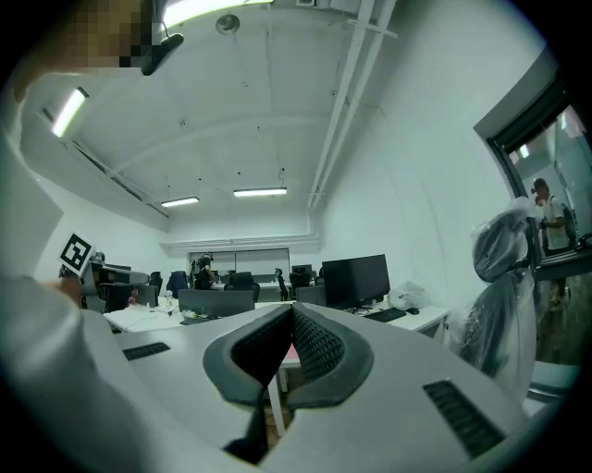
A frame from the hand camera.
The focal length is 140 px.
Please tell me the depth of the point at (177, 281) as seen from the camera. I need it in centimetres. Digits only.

178.6

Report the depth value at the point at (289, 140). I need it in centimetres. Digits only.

231.7

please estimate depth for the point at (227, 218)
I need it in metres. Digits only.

4.196

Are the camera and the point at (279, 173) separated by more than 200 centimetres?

Yep.

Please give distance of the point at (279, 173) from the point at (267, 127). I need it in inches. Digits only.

47.4

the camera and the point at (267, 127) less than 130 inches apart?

Yep.

